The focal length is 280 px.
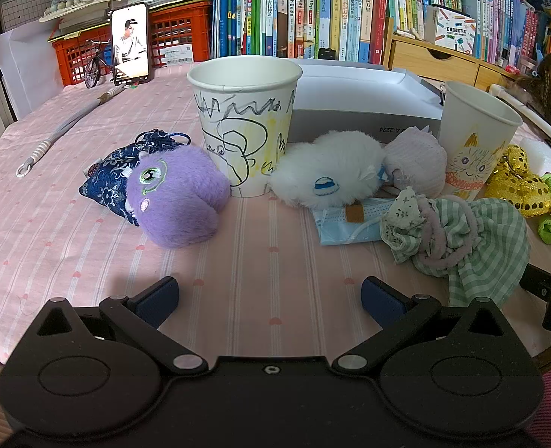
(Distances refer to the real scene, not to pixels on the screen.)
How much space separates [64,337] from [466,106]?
24.9 cm

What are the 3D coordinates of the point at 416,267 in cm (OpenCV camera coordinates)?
(8.8, 2.8, 15.9)

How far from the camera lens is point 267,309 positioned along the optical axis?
5.71 inches

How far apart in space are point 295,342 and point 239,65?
0.618 feet

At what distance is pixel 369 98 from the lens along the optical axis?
14.02 inches

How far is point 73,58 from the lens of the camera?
425 mm

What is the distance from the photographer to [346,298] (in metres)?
0.150

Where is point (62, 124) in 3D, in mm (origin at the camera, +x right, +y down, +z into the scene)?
(-297, -134, 289)

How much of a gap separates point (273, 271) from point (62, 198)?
0.202 metres

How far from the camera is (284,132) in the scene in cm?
18.1

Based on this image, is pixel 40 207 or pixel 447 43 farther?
pixel 447 43

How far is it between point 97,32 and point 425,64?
0.701 metres

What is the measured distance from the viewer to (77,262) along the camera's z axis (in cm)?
15.7

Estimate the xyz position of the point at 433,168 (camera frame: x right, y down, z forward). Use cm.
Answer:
(11.6, -3.9, 17.9)

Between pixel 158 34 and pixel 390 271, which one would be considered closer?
pixel 390 271

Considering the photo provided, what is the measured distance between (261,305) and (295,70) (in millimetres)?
148

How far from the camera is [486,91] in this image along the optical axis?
49.9 centimetres

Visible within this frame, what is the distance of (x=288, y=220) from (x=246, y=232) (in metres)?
0.029

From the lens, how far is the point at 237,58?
0.183 meters

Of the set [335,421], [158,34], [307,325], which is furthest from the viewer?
[158,34]

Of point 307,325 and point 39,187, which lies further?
point 39,187

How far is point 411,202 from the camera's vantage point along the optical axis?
0.139 meters

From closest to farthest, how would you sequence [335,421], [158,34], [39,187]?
[335,421] < [39,187] < [158,34]
